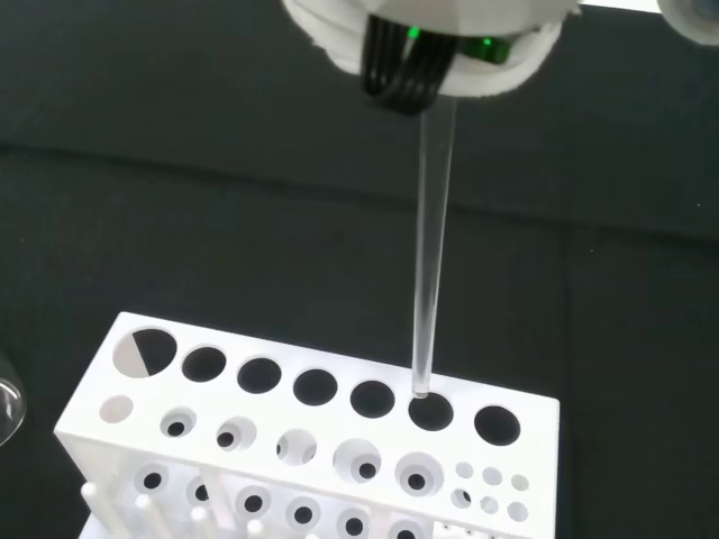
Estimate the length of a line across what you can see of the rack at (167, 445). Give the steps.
Physical size ≈ 23.5 cm
Opposite edges: (56, 425), (558, 425)
Size in the image = 558 − 56 = 502 px
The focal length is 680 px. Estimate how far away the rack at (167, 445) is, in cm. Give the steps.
Distance = focal length × physical size ÷ size in the image = 680 × 23.5 ÷ 502 = 31.8 cm
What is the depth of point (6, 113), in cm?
59.4
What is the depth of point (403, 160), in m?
0.57
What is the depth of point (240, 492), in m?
0.39
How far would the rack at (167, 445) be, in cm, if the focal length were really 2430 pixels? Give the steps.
Distance = focal length × physical size ÷ size in the image = 2430 × 23.5 ÷ 502 = 113.8 cm
